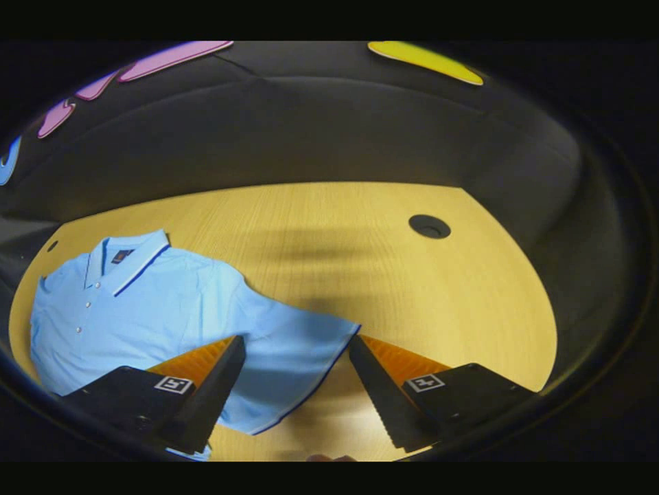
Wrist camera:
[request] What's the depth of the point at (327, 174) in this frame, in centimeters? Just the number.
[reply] 35.1
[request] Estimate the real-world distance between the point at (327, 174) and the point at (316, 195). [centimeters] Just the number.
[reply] 5.3
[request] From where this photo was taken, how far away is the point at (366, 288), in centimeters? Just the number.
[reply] 21.5
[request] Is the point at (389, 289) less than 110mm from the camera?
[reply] no
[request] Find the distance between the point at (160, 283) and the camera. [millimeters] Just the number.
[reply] 197
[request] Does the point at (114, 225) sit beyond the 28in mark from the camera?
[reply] no
